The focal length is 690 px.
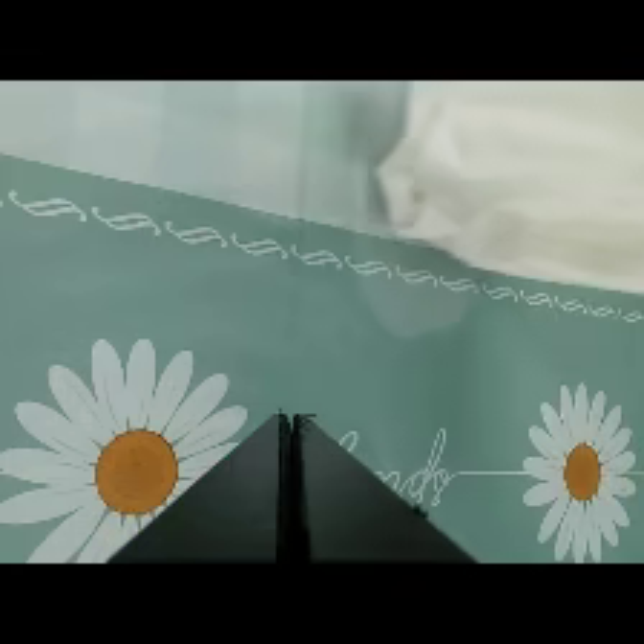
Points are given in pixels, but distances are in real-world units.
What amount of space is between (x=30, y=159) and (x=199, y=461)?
15.4 cm

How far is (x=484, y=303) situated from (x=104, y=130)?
0.246m

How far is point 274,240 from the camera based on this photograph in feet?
1.167

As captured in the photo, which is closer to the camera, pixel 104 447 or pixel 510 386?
pixel 104 447

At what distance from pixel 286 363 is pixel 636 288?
303 mm

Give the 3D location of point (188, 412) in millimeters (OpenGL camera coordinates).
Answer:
(-52, -37, -324)

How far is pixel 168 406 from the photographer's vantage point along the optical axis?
31.9cm

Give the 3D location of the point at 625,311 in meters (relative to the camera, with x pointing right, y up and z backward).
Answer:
(0.237, 0.016, -0.503)

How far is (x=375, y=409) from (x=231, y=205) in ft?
0.442

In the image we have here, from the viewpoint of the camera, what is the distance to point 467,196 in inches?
16.77

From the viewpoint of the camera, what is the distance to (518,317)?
0.445m

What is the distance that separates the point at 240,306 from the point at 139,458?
3.46 inches

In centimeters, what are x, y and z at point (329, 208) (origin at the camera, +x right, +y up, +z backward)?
(1.6, 6.8, -37.4)

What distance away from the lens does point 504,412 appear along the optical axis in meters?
0.432

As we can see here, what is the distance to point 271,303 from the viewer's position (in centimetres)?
35.2

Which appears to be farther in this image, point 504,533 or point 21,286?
point 504,533

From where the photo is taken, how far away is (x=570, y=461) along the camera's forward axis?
0.461 meters

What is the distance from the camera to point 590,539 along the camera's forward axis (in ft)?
1.526

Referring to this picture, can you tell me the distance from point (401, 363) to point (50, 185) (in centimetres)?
20.7

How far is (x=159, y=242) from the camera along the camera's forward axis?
12.73 inches

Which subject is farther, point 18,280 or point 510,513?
point 510,513
